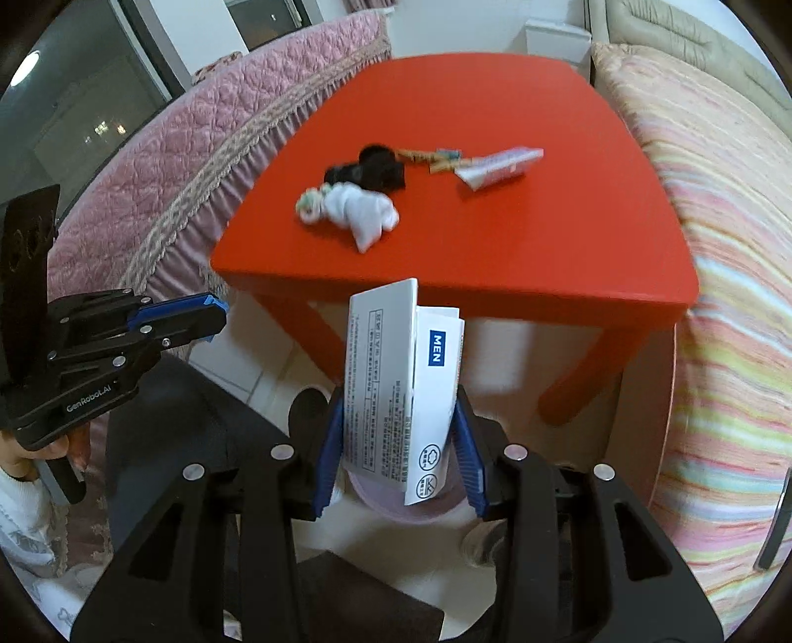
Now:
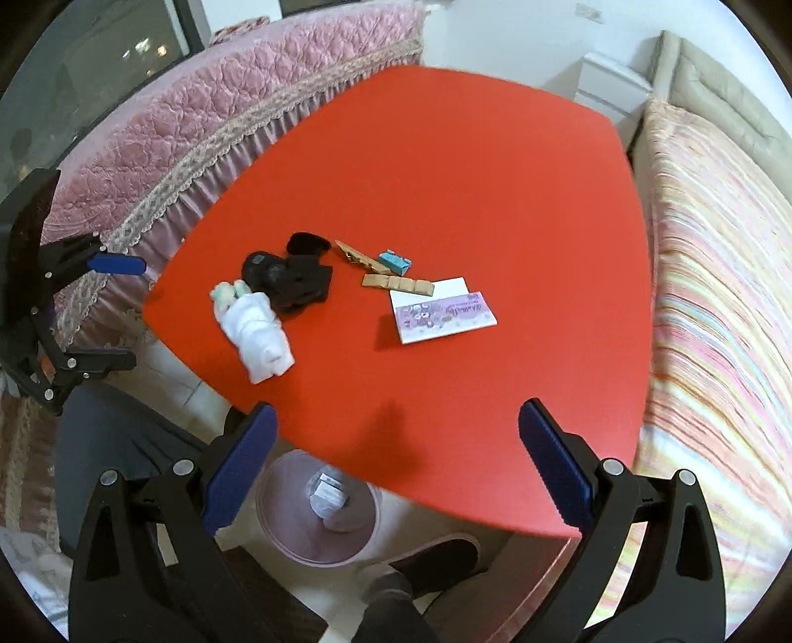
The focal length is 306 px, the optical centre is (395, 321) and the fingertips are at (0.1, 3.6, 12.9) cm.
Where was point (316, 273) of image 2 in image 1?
[394, 162]
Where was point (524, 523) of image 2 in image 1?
[638, 293]
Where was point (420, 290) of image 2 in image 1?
[478, 163]
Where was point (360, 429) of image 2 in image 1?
[472, 252]
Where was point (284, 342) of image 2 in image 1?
[388, 199]
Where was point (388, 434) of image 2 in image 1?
[497, 249]
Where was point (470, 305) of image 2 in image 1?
[521, 152]
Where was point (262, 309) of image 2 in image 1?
[357, 188]
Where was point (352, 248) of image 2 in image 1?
[413, 150]
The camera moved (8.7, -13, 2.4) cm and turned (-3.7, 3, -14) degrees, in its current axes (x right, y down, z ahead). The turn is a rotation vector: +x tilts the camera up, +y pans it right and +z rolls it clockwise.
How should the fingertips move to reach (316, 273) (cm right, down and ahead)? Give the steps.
Same point in image 1: (394, 162)
Lens distortion: too large to triangulate
Depth by eye ≈ 23.3 cm
Right of the camera ≈ -6.2 cm
Down from the camera ≈ -3.7 cm
From the fingertips = (right, down, depth) - fingertips = (-6.2, -3.7, 23.3) - (0.1, 3.6, 12.9) = (-6.3, -7.3, 10.4) cm
Between the fingers? no
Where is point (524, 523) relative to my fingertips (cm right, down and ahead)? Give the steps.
Same point in image 1: (638, 293)
Lens distortion: too large to triangulate
Depth by eye ≈ 16.5 cm
Right of the camera ≈ 9.0 cm
Down from the camera ≈ 14.2 cm
From the fingertips = (right, down, depth) - fingertips = (9.0, 14.2, 16.5) - (0.1, 3.6, 12.9) = (8.9, 10.6, 3.6) cm
Between the fingers? no
